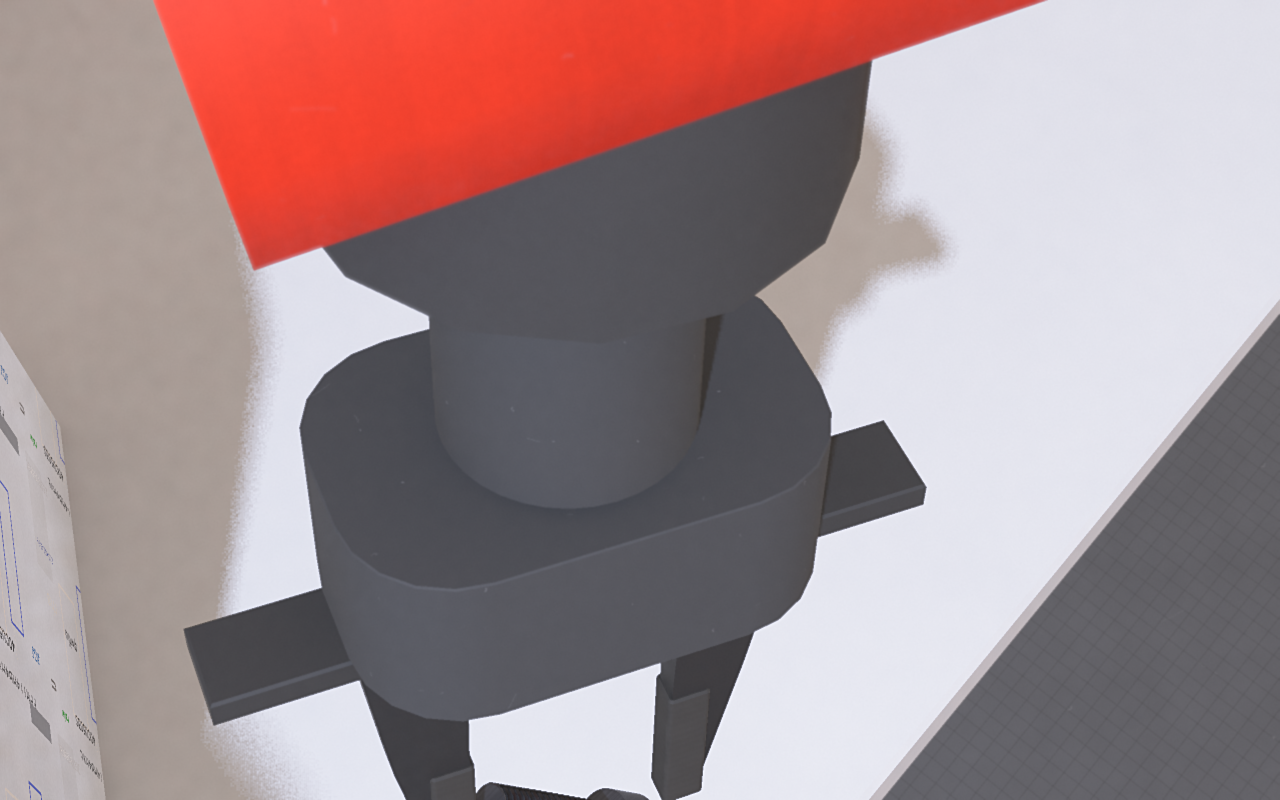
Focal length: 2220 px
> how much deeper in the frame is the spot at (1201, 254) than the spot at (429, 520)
~30.5cm
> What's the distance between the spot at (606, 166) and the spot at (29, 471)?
~35.1cm
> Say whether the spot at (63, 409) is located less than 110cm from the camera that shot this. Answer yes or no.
yes
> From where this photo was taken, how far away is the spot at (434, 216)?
~27.4cm
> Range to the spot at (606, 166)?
~26.4cm
